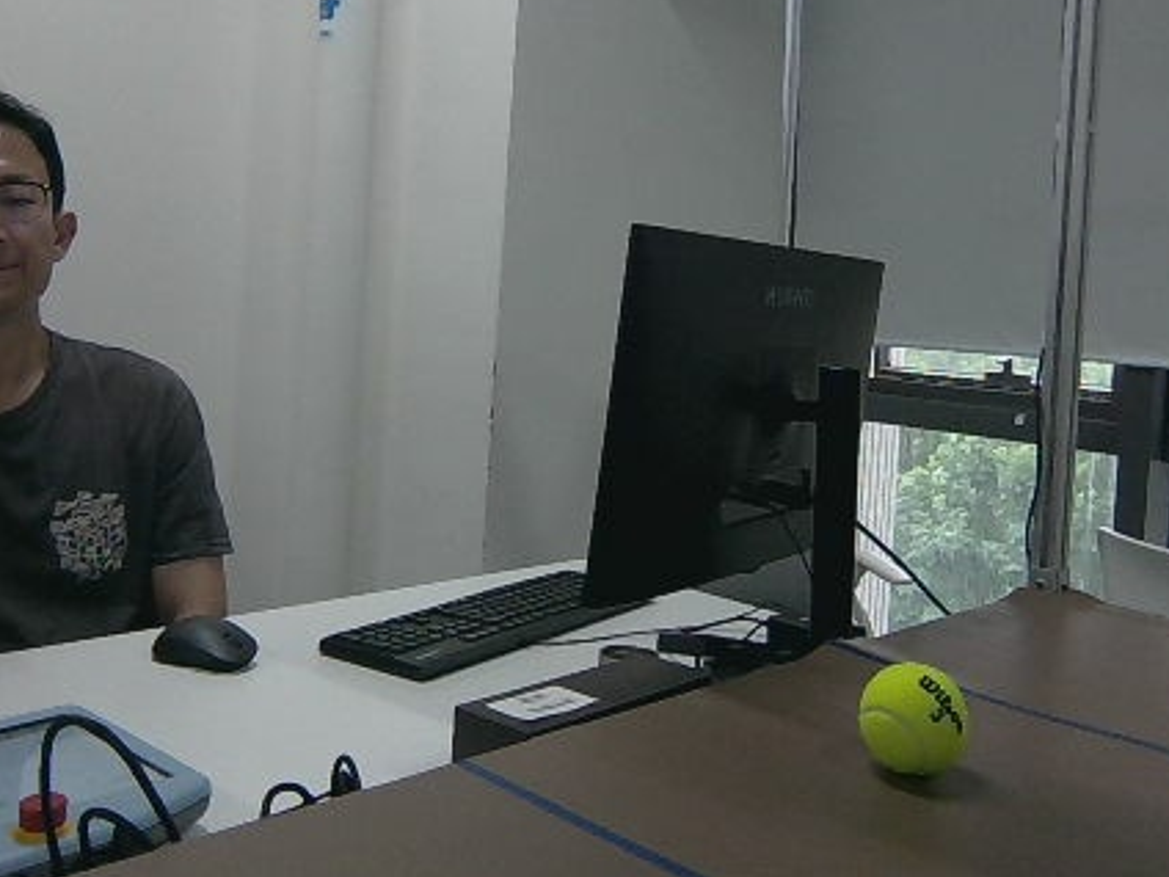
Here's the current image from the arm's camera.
When adding a border on one side to centre the tennis ball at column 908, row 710, which side gets the border, left or right?
Answer: Right.
Were both items moved onto the same ray from the camera without changing their distances, which would be the occluded one, the monitor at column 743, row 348 or the tennis ball?
Answer: The monitor.
If the tennis ball slid sideways at a constant speed, which way, left or right, would get it out of the photo sooner?
Answer: Right.
If the camera focused exactly on the monitor, would the tennis ball be blurred because it lies behind the focus or in front of the focus?
Answer: In front of the focus.
